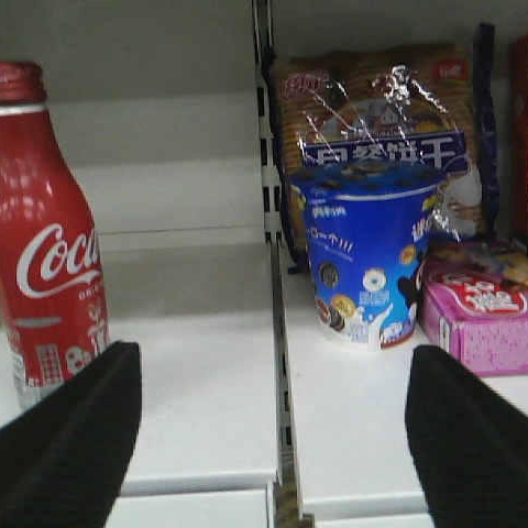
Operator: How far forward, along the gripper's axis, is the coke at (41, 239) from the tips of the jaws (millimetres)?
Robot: ~134 millimetres
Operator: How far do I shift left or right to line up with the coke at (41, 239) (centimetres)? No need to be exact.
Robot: left 11 centimetres
